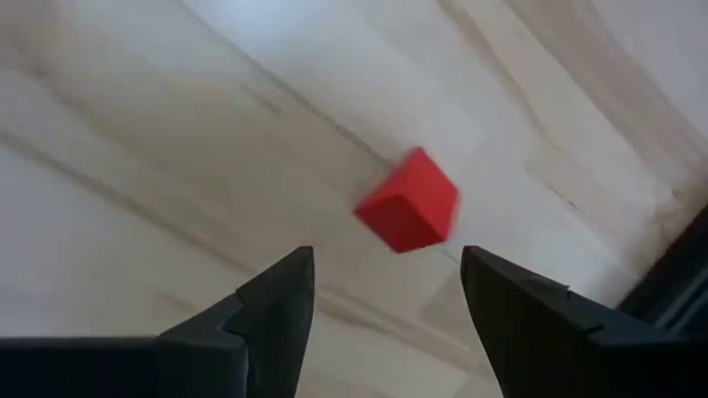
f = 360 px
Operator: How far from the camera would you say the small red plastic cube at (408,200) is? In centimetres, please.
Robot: 14.0 cm
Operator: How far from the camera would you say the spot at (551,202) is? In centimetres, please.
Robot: 17.8 cm
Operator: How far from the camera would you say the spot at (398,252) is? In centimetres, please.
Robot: 16.5 cm
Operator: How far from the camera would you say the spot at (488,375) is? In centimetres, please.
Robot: 20.2 cm
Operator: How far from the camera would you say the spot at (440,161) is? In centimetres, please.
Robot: 15.8 cm
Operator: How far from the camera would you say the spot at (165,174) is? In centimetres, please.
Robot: 13.3 cm
